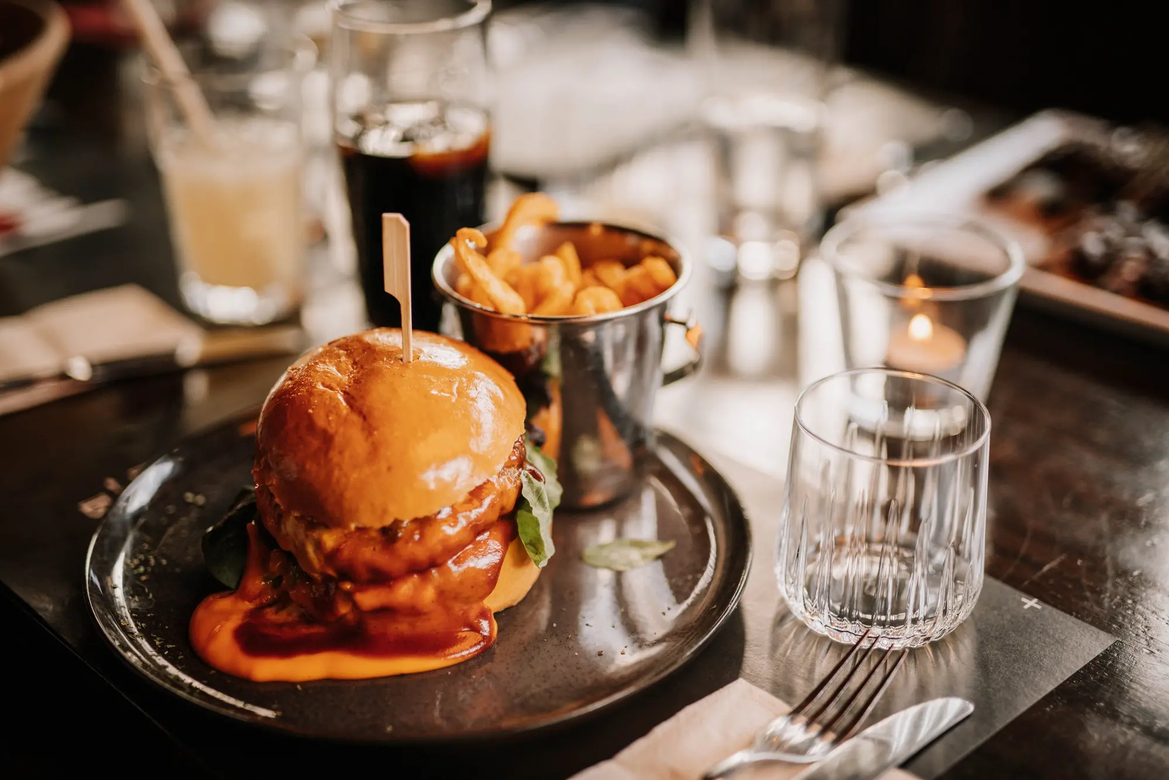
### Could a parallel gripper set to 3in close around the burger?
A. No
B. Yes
A

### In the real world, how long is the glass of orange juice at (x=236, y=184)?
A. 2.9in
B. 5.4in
B

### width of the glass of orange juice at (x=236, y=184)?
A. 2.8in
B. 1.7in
A

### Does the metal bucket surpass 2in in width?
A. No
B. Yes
B

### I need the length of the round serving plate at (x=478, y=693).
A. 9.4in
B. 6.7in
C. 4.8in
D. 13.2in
A

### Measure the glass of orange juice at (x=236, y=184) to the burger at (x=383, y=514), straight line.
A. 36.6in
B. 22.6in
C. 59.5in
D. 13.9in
D

